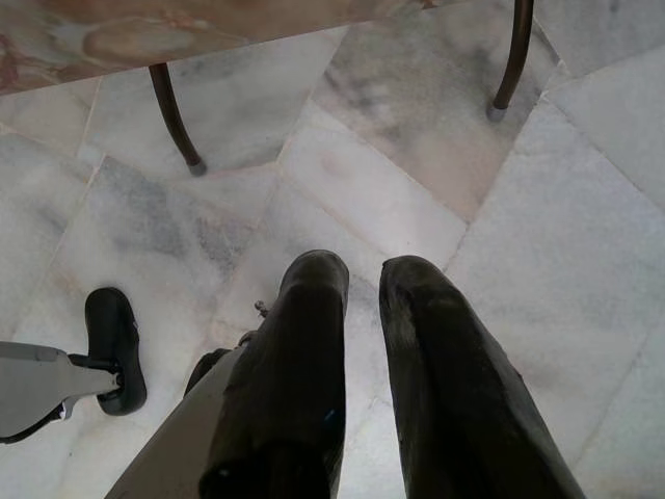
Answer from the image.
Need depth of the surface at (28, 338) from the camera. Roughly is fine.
25 inches
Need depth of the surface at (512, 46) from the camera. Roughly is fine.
20 inches
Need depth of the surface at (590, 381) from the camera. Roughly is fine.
25 inches
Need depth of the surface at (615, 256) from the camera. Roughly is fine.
25 inches
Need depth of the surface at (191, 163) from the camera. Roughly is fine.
24 inches
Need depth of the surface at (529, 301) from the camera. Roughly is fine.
25 inches
